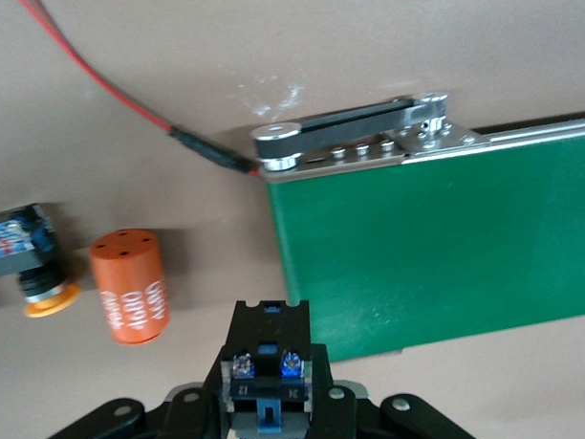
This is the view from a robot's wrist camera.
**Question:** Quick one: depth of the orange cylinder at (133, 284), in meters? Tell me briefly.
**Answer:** The camera sees the orange cylinder at (133, 284) at a depth of 0.265 m.

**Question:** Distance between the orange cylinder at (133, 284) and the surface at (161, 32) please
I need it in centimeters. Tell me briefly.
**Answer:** From the orange cylinder at (133, 284) to the surface at (161, 32) it is 17.0 cm.

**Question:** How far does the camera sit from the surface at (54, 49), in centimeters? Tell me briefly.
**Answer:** The surface at (54, 49) appears at a camera distance of 23.0 cm.

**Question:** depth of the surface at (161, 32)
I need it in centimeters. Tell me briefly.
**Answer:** Relative to the camera, the surface at (161, 32) sits at a depth of 23.1 cm.

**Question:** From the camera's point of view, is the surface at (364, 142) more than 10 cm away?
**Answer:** Yes.

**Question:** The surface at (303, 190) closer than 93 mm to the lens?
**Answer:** No.

